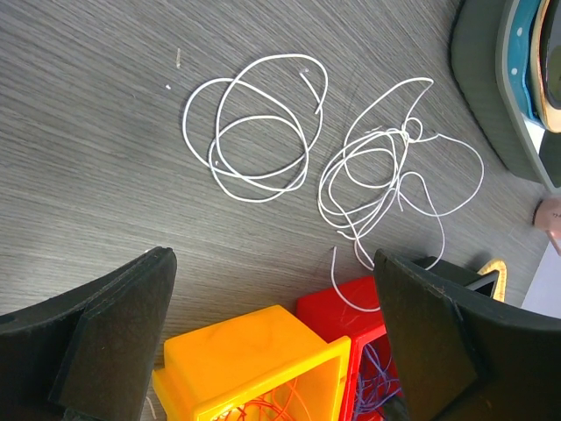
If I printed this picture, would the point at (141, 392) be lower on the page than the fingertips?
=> Yes.
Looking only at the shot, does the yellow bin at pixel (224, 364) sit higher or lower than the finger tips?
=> Lower.
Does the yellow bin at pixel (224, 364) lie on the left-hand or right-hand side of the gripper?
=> Left.
